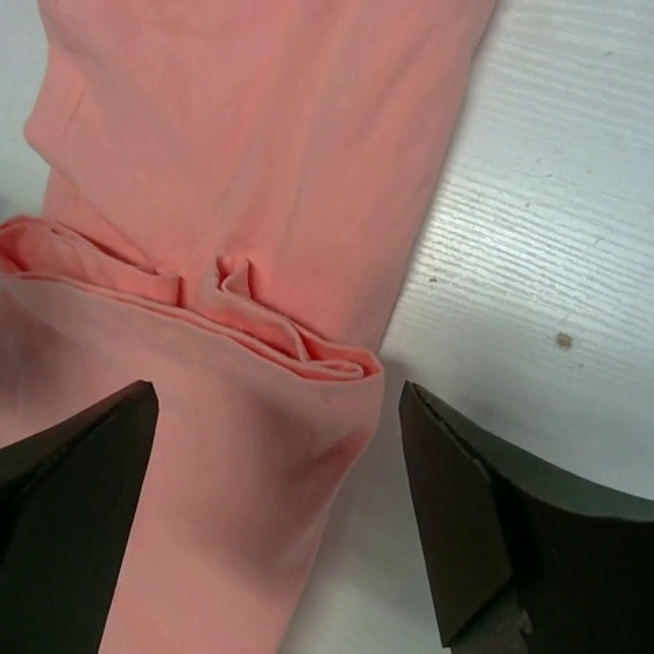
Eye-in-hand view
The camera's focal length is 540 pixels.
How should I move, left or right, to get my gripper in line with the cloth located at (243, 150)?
Going by the photo, left.
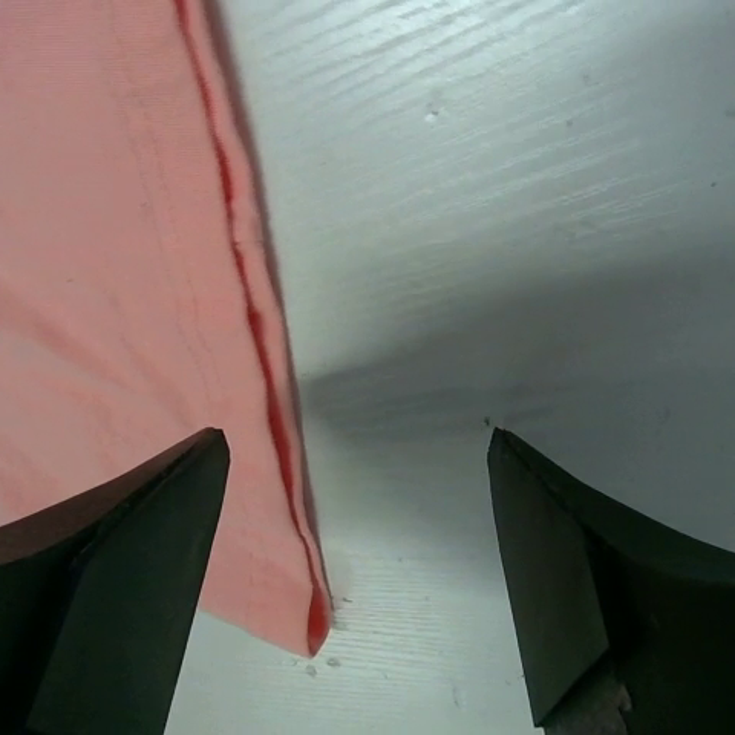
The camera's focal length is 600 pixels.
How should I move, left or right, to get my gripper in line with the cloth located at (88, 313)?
Going by the photo, left.
